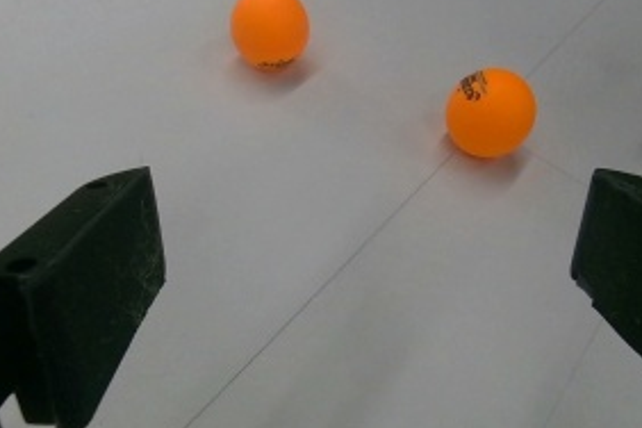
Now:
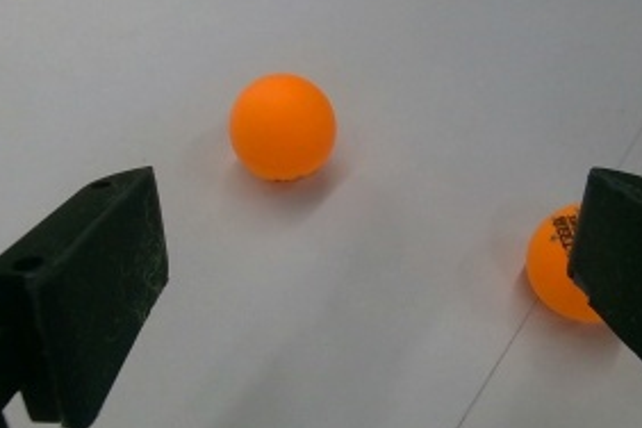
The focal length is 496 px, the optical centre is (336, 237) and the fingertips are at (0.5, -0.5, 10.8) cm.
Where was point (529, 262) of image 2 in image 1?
[449, 121]
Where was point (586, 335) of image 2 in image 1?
[493, 171]
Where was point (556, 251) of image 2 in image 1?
[469, 107]
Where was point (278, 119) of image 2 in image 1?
[266, 14]
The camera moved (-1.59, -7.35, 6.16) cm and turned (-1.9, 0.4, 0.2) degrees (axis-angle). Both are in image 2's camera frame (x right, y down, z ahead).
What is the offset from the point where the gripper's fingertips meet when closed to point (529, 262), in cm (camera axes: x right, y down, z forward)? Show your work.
In image 1: (449, 121)
Lens distortion: small
Corrected for the turn = (449, 121) rotated by (1.9, -0.4, -0.2) degrees = (446, 103)
Parallax in y = 103 − 262 = -159 px
Pixels from centre = 103 − 237 = -134 px
Depth = (focal length × move down − pixels from centre × move ahead) / parallax = (496 × (-7.35) − (-134) × 6.16) / (-159) = (-3645.6 − (-825.44)) / (-159) = -2820.16 / (-159) = 17.7 cm
Right of the camera = (x − centre x) × depth / focal length = (529 − 336) × 17.7 / 496 = 6.9 cm
Down from the camera = (y − centre y) × depth / focal length = (262 − 237) × 17.7 / 496 = 0.9 cm
Offset = (right, down, depth) − fingertips = (6.9, 0.9, 17.7) − (0.5, -0.5, 10.8) = (6.4, 1.4, 6.9) cm
Between the fingers? no
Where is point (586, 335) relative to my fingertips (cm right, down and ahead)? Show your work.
In image 1: (493, 171)
Lens distortion: small
Corrected for the turn = (493, 171) rotated by (1.9, -0.4, -0.2) degrees = (490, 154)
Parallax in y = 154 − 335 = -181 px
Pixels from centre = 154 − 237 = -83 px
Depth = (focal length × move down − pixels from centre × move ahead) / parallax = (496 × (-7.35) − (-83) × 6.16) / (-181) = (-3645.6 − (-511.28)) / (-181) = -3134.32 / (-181) = 17.3 cm
Right of the camera = (x − centre x) × depth / focal length = (586 − 336) × 17.3 / 496 = 8.7 cm
Down from the camera = (y − centre y) × depth / focal length = (335 − 237) × 17.3 / 496 = 3.4 cm
Offset = (right, down, depth) − fingertips = (8.7, 3.4, 17.3) − (0.5, -0.5, 10.8) = (8.2, 3.9, 6.5) cm
Between the fingers? no
